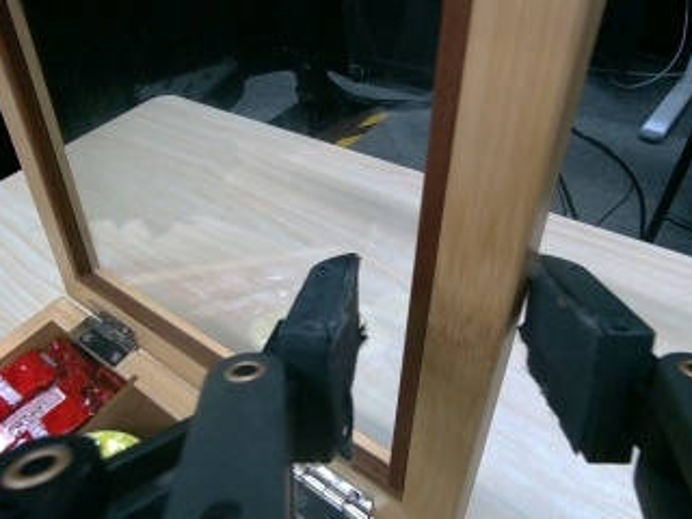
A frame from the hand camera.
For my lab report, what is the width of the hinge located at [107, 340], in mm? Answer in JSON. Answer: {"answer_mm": 18}
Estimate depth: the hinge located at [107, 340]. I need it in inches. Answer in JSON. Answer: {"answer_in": 8.9}
